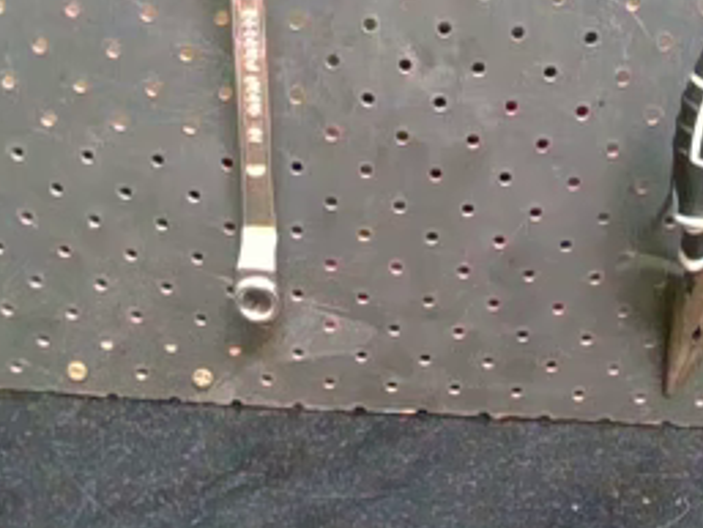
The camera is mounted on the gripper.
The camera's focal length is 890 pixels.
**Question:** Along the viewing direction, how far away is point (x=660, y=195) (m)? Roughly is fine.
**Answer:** 0.33

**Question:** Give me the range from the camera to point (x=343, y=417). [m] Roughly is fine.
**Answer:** 0.37

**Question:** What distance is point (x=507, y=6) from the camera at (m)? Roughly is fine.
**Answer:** 0.31

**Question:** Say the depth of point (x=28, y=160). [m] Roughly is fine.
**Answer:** 0.35

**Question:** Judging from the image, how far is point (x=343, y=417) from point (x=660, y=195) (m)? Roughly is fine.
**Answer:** 0.16

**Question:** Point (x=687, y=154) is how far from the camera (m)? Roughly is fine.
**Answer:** 0.28

